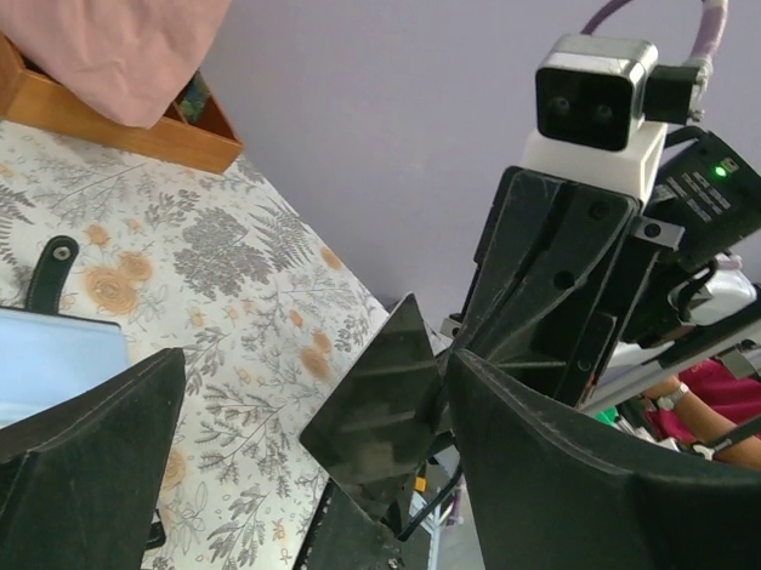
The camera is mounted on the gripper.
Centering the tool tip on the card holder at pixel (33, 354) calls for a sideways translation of 6.7 in to the left.
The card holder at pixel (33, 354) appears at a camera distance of 12.0 in.
